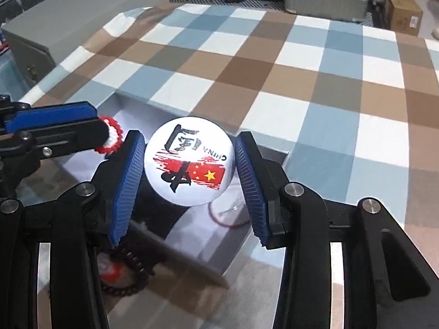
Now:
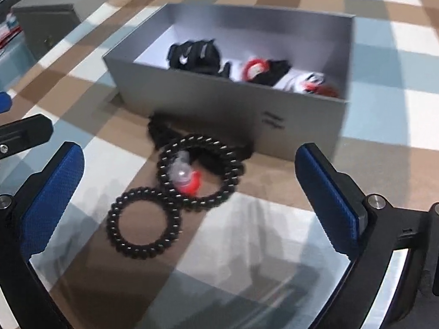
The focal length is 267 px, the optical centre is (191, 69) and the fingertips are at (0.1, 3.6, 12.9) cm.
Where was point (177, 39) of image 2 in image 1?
[125, 123]
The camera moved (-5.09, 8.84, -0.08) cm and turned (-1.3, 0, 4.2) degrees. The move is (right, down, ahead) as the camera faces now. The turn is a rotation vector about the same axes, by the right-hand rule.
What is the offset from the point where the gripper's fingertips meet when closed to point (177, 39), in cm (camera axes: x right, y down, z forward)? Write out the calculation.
Same point in image 1: (125, 123)
Lens distortion: small
Corrected for the turn = (125, 123) rotated by (1.3, 0, -4.2) degrees = (129, 121)
Disparity in y = 121 − 39 = 82 px
Pixels from centre = 121 − 69 = 52 px
Depth = (focal length × move down − pixels from centre × move ahead) / disparity = (267 × 8.84 − 52 × (-0.08)) / 82 = (2360.28 − (-4.16)) / 82 = 2364.44 / 82 = 28.8 cm
Right of the camera = (x − centre x) × depth / focal length = (177 − 191) × 28.8 / 267 = -1.5 cm
Down from the camera = (y − centre y) × depth / focal length = (39 − 69) × 28.8 / 267 = -3.2 cm
From the fingertips = (right, down, depth) − fingertips = (-1.5, -3.2, 28.8) − (0.1, 3.6, 12.9) = (-1.6, -6.8, 15.9) cm
If I closed now, would that point be between the fingertips? no
